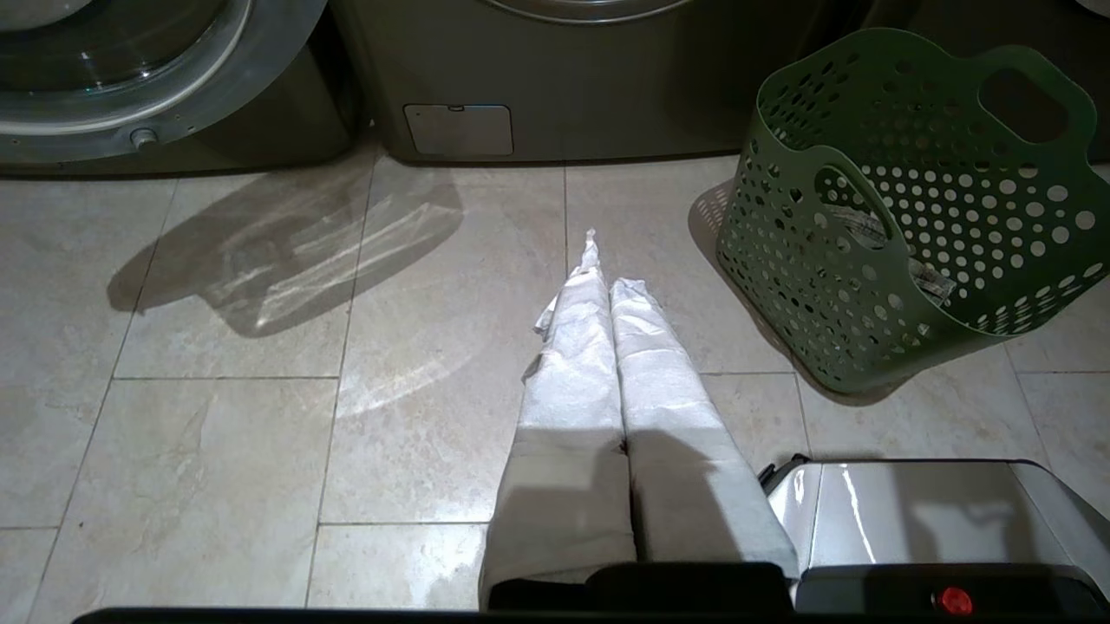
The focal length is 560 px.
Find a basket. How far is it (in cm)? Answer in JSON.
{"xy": [899, 161], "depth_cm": 77.1}
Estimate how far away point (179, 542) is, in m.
0.72
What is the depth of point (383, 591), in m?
0.69
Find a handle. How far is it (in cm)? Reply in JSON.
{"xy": [1011, 57], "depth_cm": 60.6}
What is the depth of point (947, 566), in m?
0.48
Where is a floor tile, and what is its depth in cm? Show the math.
Pixel: (191, 518)
Opposite edges: (73, 502), (318, 501)
Apparent size = √((318 - 73)² + (502 - 501)²) = 245 px
True size ≈ 32.8 cm
Distance = focal length × true size / apparent size = 560 × 32.8 / 245 = 75.0 cm
